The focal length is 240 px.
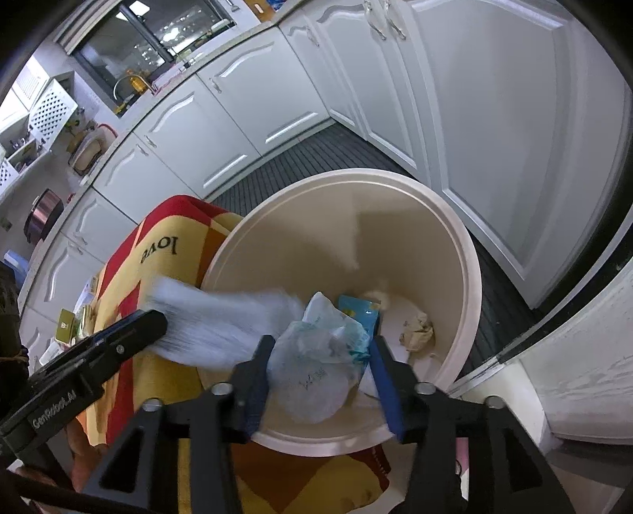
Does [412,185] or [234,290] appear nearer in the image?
[412,185]

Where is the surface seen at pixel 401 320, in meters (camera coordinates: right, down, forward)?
(0.141, 0.066, 0.391)

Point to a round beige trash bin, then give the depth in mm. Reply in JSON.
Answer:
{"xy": [471, 277], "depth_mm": 141}

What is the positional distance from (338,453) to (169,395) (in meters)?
0.128

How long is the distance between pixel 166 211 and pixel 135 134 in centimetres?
121.2

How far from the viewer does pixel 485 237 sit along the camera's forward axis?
478 mm

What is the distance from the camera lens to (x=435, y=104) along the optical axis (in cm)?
36.2

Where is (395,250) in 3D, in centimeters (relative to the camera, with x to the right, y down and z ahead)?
(10.0, -4.0, 30.3)

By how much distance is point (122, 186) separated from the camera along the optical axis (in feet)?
3.403

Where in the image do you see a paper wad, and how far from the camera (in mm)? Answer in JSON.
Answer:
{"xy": [417, 336], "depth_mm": 341}

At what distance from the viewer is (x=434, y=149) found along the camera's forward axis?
49.3 cm

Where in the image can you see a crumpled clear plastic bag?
(317,364)

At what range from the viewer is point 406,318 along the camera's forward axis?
0.388m

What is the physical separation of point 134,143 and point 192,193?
518mm

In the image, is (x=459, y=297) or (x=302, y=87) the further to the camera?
(x=302, y=87)

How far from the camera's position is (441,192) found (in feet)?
1.941

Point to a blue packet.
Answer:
(358, 312)

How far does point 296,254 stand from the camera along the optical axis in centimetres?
32.9

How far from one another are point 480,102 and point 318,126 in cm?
118.8

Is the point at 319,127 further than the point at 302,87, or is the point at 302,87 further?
the point at 319,127

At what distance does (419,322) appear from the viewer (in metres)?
0.353
